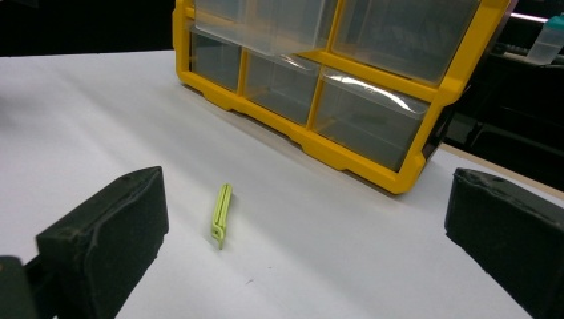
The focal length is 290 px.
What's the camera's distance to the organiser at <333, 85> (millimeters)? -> 325mm
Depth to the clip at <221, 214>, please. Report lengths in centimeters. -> 23.2cm
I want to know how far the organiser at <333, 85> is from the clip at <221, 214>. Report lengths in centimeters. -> 19.0cm
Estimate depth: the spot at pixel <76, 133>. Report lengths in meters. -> 0.312m
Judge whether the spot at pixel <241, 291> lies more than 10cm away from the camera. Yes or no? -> yes
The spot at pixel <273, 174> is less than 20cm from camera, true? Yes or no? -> no
